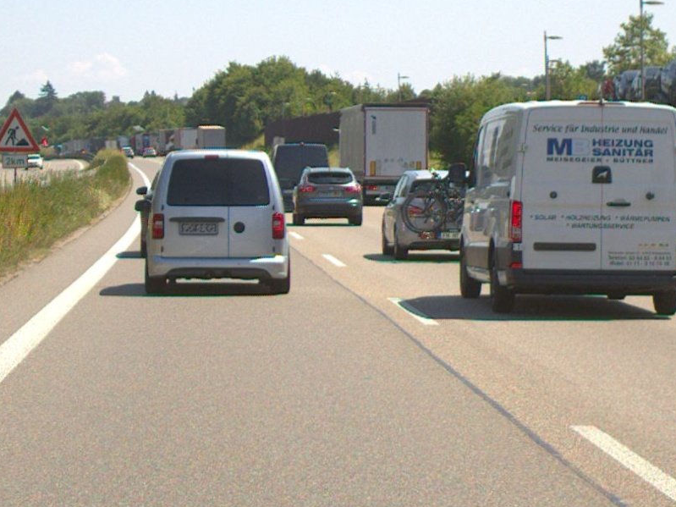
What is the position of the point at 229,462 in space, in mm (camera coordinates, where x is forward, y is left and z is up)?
(15613, 581, -1117)

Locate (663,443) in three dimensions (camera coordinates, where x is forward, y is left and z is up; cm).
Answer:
(1706, -190, -110)

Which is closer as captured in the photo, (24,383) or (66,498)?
(66,498)

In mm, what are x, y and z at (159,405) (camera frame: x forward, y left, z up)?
(19443, 1198, -1017)

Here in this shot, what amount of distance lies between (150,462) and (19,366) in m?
7.64

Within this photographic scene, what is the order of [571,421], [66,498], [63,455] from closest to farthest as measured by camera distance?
[66,498]
[63,455]
[571,421]

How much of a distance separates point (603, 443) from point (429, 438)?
102 cm

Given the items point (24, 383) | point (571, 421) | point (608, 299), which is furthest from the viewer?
point (608, 299)

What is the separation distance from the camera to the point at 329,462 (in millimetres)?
15704

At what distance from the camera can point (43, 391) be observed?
20.3 m

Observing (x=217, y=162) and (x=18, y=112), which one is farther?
(x=18, y=112)

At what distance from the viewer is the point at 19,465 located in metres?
15.3

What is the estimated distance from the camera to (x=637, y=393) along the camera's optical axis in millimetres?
20980

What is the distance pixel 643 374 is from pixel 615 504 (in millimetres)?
9150

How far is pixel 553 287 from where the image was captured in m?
29.7

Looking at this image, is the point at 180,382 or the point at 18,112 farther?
the point at 18,112

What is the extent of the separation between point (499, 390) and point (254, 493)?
7.01 metres

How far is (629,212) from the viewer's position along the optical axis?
29.6 metres

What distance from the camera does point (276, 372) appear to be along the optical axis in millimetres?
22400

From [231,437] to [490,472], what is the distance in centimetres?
239

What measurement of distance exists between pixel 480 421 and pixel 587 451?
78.8 inches

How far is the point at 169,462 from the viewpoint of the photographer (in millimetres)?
15596

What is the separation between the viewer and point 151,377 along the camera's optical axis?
22.1m
